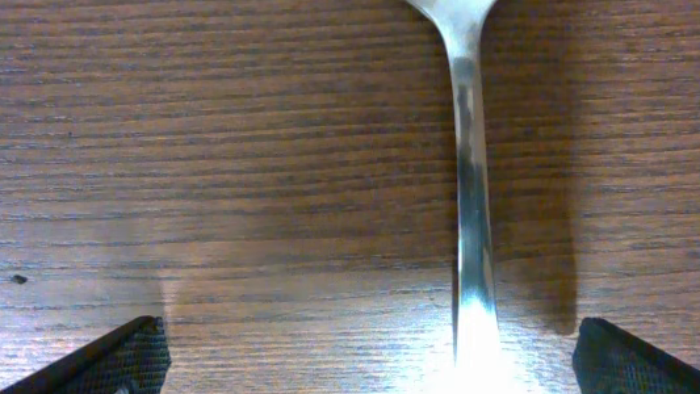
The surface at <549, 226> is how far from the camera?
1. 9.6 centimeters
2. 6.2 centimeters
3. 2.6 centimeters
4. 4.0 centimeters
1
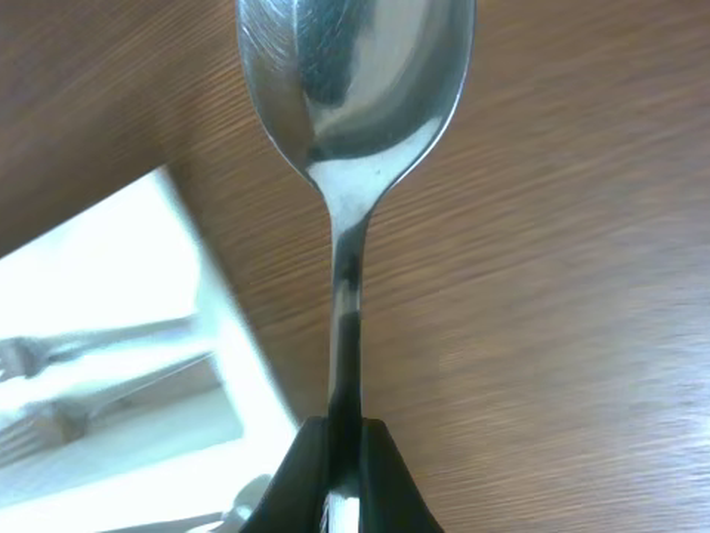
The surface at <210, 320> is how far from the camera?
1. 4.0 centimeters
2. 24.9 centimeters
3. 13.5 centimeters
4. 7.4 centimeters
2
